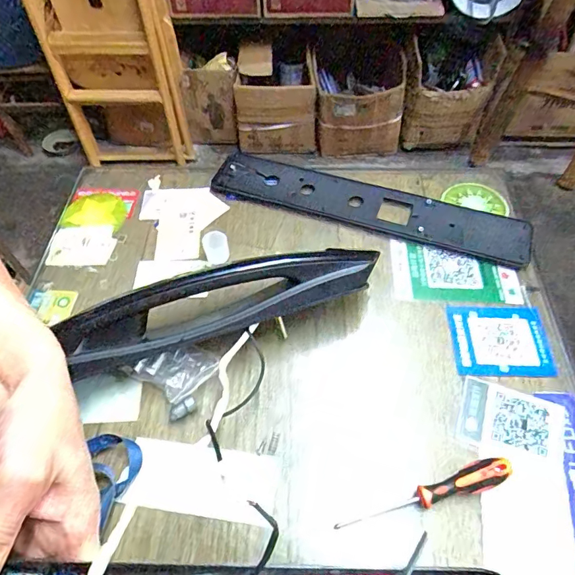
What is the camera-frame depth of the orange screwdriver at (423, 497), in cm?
36.9
